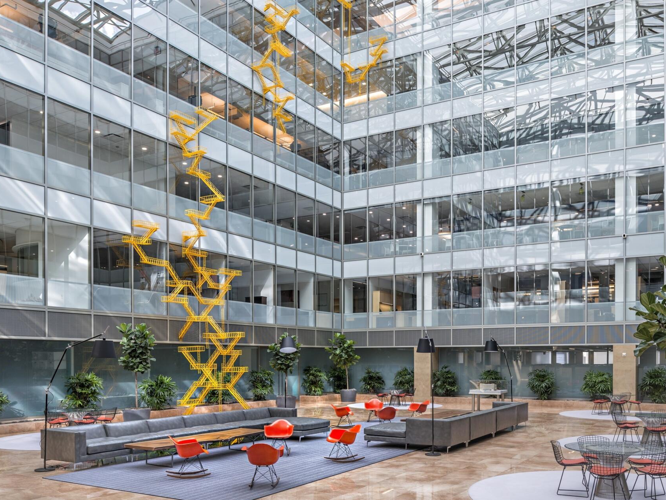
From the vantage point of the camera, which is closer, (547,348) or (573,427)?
(573,427)

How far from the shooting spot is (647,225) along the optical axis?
979 inches

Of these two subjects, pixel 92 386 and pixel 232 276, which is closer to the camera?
pixel 92 386

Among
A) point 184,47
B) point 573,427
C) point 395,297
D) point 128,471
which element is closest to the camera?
point 128,471

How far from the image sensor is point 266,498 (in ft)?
35.2

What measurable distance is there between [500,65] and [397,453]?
20506mm

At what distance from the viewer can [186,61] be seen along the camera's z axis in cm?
2470

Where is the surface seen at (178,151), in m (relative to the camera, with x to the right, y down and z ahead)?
(-5.62, -3.60, 23.97)

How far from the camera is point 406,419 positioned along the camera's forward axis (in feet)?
50.5

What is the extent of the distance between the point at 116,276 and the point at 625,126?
800 inches

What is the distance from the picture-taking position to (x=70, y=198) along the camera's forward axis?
2014cm

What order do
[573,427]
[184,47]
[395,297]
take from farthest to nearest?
[395,297], [184,47], [573,427]

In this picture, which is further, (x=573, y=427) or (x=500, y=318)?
(x=500, y=318)

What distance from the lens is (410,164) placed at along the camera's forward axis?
3106 centimetres

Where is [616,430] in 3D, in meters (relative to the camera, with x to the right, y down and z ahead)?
(8.20, 5.23, 18.29)

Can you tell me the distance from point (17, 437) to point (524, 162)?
21.5m

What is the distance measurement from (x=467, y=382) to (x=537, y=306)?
5.35 meters

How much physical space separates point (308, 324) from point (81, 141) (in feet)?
43.6

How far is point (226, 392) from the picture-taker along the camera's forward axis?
25160 millimetres

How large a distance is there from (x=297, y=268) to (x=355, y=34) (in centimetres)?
1294

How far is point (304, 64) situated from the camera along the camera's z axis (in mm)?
30908

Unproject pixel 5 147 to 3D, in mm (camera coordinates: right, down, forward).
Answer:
(-9093, -2838, 18615)

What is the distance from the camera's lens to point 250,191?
27.1 m
